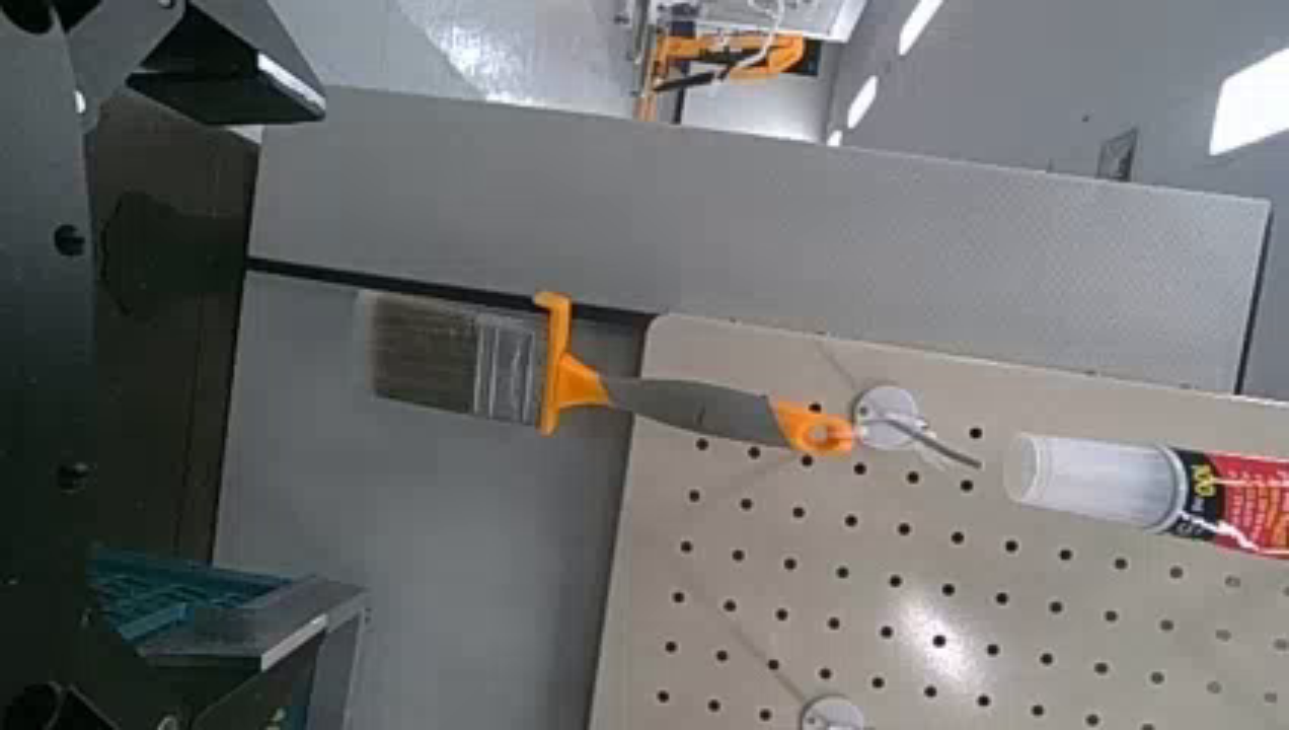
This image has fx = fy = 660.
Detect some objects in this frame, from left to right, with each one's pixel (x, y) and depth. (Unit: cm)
- paint brush: [439, 354], 29.5 cm
- beige pegboard: [749, 585], 36.4 cm
- white pegboard hook: [886, 418], 34.8 cm

